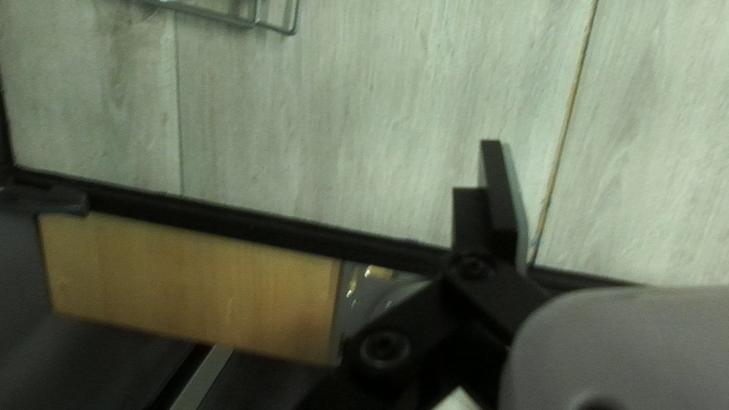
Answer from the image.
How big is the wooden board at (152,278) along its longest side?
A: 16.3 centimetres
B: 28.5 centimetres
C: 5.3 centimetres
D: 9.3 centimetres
B
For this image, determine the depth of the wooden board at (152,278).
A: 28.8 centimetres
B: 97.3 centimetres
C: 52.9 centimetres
C
